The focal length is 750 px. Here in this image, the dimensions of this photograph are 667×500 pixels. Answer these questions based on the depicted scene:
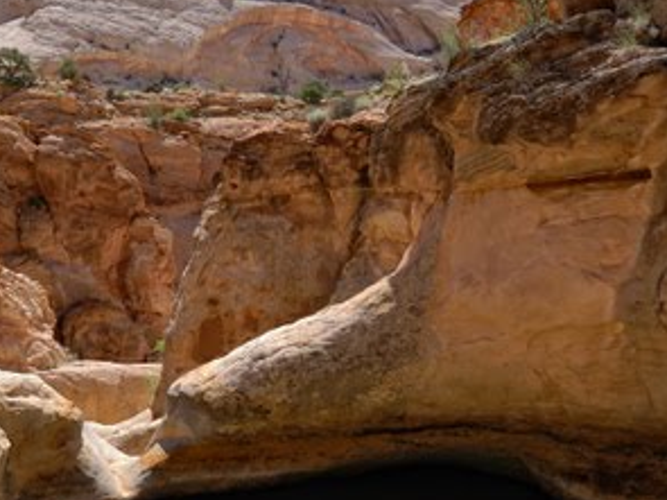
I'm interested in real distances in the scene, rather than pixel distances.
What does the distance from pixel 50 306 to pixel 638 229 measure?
16.6 m

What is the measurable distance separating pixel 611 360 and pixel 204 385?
14.1 ft

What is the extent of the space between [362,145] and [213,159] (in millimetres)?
13674

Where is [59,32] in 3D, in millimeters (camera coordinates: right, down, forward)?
(-13474, -10482, 36650)

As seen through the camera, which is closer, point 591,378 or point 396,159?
point 591,378

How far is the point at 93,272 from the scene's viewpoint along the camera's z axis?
22.1 meters

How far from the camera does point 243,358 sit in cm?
859

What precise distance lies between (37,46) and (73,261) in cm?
1797

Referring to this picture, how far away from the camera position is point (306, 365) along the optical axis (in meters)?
8.29

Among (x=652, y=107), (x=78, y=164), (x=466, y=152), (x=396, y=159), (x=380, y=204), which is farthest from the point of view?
(x=78, y=164)

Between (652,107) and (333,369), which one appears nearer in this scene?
(652,107)

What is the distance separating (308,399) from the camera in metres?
8.25

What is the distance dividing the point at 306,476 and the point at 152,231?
15491 millimetres

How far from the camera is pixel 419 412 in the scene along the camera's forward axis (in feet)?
27.5

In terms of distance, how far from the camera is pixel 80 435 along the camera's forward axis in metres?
7.91

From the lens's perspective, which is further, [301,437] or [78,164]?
[78,164]

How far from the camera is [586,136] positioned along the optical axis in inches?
269

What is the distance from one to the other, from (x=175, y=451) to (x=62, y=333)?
46.2 ft

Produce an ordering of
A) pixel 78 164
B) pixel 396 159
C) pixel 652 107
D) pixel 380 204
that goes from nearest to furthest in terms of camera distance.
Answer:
pixel 652 107
pixel 396 159
pixel 380 204
pixel 78 164

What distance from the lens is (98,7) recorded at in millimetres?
39596

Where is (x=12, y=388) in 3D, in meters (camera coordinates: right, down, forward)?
(-3.12, 1.34, 6.96)

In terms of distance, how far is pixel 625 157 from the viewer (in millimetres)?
6771

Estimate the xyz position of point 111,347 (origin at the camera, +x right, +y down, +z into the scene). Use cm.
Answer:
(-653, 286, 2137)
